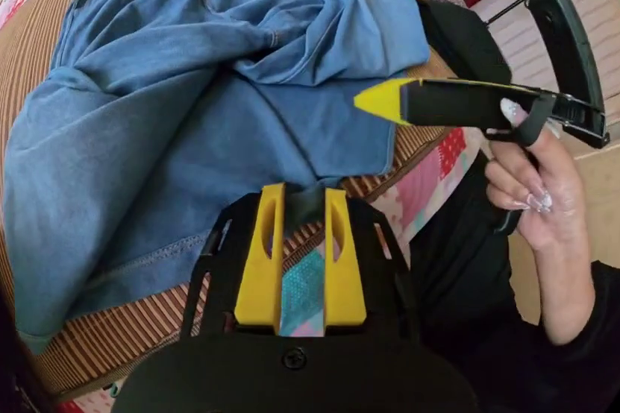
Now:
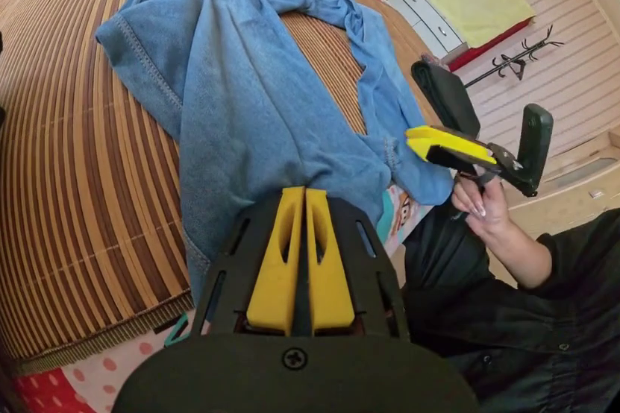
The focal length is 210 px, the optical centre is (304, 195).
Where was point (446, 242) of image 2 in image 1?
[460, 253]
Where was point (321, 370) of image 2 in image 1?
on the gripper
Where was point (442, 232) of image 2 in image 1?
[456, 240]
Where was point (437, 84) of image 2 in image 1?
[447, 32]
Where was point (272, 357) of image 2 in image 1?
on the gripper
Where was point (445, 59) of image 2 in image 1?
out of view
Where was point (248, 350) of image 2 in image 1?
on the gripper
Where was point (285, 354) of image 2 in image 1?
on the gripper
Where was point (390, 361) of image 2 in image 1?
on the gripper
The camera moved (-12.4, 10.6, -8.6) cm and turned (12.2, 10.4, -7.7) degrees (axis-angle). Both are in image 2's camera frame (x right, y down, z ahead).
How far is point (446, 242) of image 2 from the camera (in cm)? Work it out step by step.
In image 1: (460, 253)
Lens distortion: too large to triangulate
Depth ≈ 42.8 cm
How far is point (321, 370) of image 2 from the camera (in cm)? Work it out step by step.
In image 1: it moves with the camera, so can't triangulate
Depth ≈ 4.3 cm
